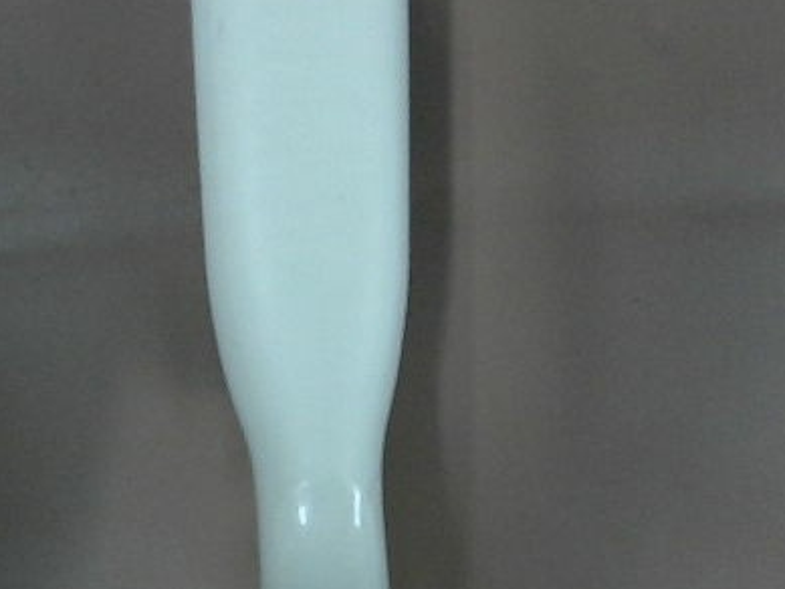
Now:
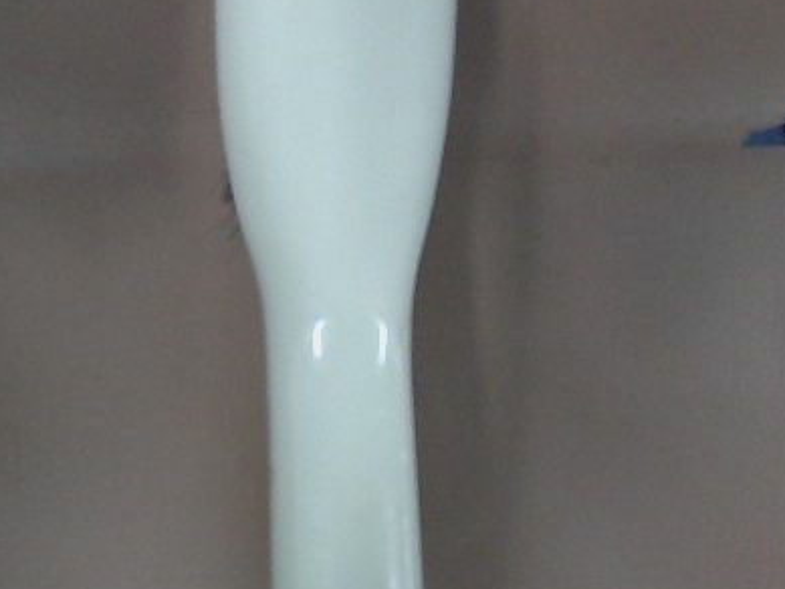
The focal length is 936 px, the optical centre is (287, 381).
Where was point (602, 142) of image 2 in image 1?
[703, 202]
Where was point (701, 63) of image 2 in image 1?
out of view
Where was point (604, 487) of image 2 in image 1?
[708, 569]
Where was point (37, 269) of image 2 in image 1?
[110, 336]
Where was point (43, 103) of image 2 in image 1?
[120, 168]
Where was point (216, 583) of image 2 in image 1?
out of view
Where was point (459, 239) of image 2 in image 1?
[550, 304]
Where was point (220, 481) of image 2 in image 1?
hidden
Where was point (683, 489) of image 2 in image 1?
out of view
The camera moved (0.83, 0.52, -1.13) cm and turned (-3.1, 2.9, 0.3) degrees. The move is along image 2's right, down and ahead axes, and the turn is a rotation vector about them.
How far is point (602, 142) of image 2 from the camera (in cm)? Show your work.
In image 1: (703, 202)
Lens distortion: small
With the camera's turn undone = (703, 202) rotated by (3.1, -2.9, -0.3) degrees = (651, 151)
Parallax in x = 651 - 602 = 49 px
Pixels from centre = 651 - 287 = 364 px
Depth = (focal length * move right - pixels from centre * move ahead) / parallax = (936 * 0.83 - 364 * (-1.13)) / 49 = (776.88 - (-411.32)) / 49 = 1188.2 / 49 = 24.2 cm
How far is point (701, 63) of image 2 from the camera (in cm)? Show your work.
In image 1: out of view, so can't triangulate
Depth ≈ 24.4 cm
